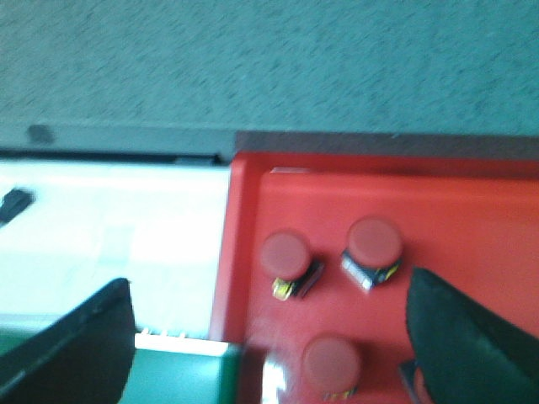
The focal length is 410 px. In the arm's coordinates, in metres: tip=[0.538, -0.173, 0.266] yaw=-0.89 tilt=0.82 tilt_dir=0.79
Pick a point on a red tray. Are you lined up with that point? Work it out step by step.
Red tray: pixel (465, 214)
Spot straight below the gripper: (307, 355)
Error right in the picture ≈ 0.136 m
Error up in the picture ≈ 0.114 m
Picture right, in the arm's axes = (cos(yaw), sin(yaw)) = (cos(-0.89), sin(-0.89)) = (0.629, -0.777)
Picture up, in the arm's axes = (-sin(yaw), cos(yaw)) = (0.777, 0.629)
Move = error right × picture right + error up × picture up = 0.136 × (0.629, -0.777) + 0.114 × (0.777, 0.629) = (0.174, -0.034) m
New position = tip + move = (0.538, -0.173) + (0.174, -0.034) = (0.712, -0.207) m
Distance to move = √(0.174² + (-0.034)²) = 0.177 m
Lined up (within 0.02 m)? 0.177 ≥ 0.02, so no
